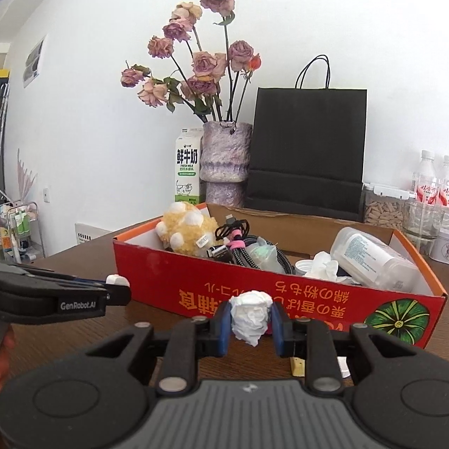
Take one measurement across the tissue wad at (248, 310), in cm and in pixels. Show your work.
Actual span ≈ 2.9 cm
Edge pixels: (243, 340), (253, 290)
Span in the image = sqrt((253 - 243)^2 + (340 - 290)^2) = 51 px
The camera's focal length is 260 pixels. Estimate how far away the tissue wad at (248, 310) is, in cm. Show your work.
Depth = focal length * actual span / span in the image = 260 * 2.9 / 51 = 14.8 cm
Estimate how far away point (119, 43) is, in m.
0.719
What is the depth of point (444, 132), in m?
0.459
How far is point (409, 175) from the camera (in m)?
0.531
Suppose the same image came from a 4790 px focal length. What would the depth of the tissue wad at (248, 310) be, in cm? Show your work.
Depth = focal length * actual span / span in the image = 4790 * 2.9 / 51 = 272.4 cm
